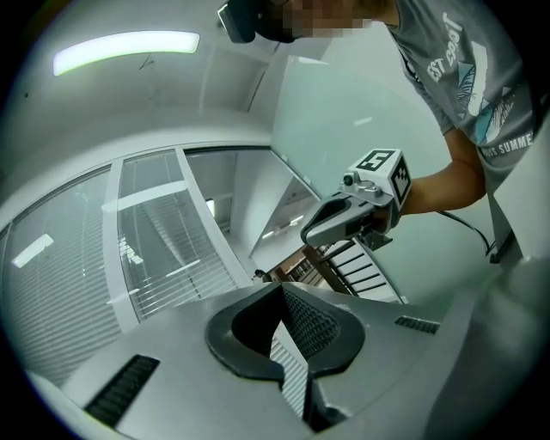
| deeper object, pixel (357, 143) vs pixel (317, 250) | pixel (317, 250) |
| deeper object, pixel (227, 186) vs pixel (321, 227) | pixel (227, 186) |
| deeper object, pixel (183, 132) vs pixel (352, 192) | pixel (183, 132) |
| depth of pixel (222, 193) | 305.6 centimeters |
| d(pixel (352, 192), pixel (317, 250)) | 199.4 centimeters |
